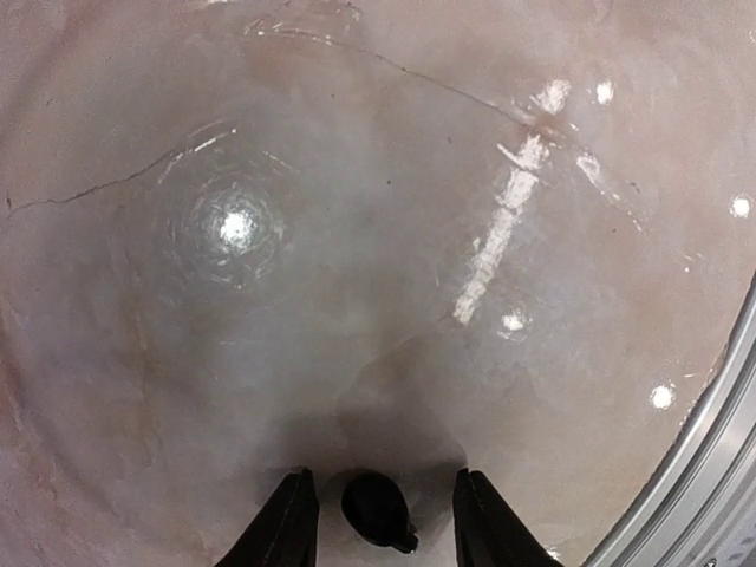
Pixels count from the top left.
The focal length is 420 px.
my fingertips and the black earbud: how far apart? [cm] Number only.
0.5
